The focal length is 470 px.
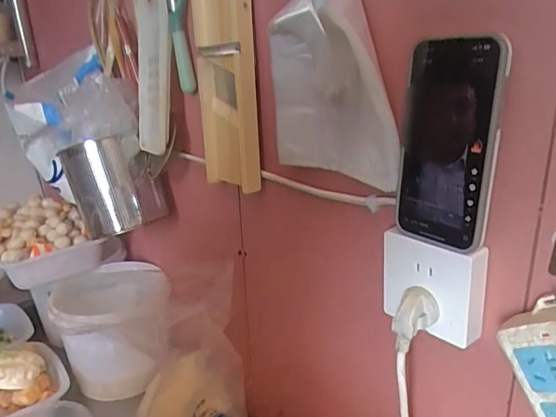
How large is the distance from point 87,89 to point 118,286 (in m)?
0.469

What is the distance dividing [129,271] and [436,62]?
0.827 m

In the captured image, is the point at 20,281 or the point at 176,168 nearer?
the point at 176,168

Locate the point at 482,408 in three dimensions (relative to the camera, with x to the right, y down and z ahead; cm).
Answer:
(19.0, 18.7, 43.4)

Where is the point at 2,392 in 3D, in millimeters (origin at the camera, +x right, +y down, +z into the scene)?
(-483, 322, 822)

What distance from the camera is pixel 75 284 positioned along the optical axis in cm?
101.3

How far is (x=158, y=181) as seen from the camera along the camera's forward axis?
0.865 meters

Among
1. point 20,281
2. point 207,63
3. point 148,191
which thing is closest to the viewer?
point 207,63

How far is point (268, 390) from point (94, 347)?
0.318 meters

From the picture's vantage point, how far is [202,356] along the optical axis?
859 millimetres

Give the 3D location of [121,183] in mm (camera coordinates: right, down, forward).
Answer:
(-266, -43, 800)

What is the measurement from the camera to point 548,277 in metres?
0.350

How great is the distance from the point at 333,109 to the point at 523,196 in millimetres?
200

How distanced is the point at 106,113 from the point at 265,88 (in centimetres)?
34.2

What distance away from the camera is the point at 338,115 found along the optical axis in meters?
0.473

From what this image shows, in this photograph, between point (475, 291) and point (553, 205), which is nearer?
point (553, 205)

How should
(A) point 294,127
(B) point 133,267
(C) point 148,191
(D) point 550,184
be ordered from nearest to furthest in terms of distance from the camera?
(D) point 550,184
(A) point 294,127
(C) point 148,191
(B) point 133,267

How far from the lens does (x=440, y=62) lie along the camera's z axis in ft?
1.200

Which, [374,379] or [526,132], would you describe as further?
[374,379]

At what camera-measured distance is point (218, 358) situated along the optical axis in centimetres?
84.2

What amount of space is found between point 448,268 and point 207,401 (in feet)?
1.635

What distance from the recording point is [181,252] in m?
0.919

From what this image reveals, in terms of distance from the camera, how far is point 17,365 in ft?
2.707
